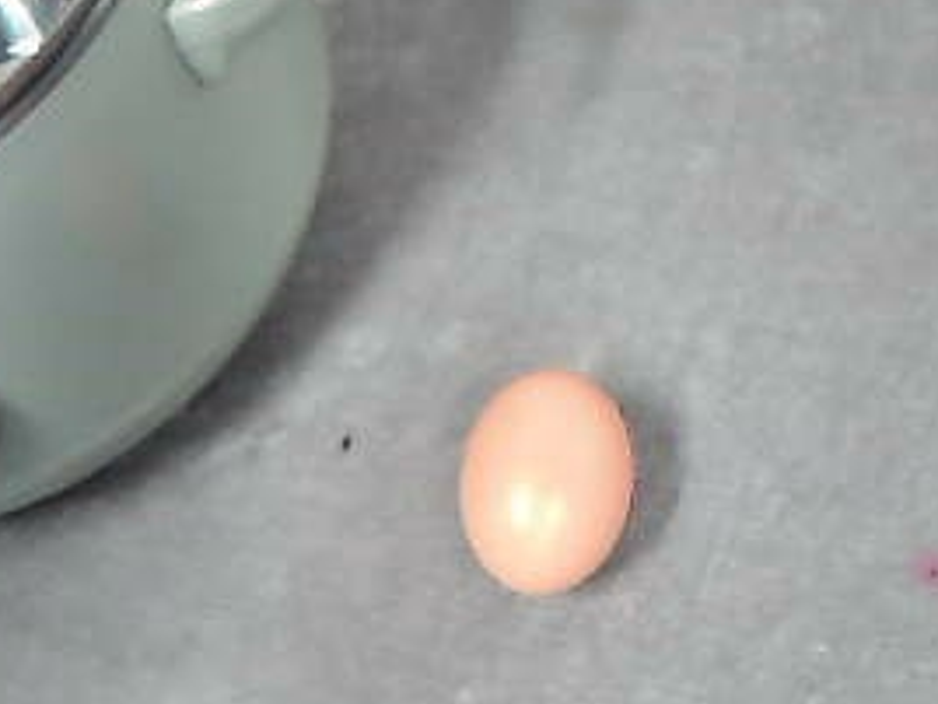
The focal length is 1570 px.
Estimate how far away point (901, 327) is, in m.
0.407
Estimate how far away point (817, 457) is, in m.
0.399
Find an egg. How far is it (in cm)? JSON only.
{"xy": [551, 481], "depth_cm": 37.6}
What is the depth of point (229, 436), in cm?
44.9
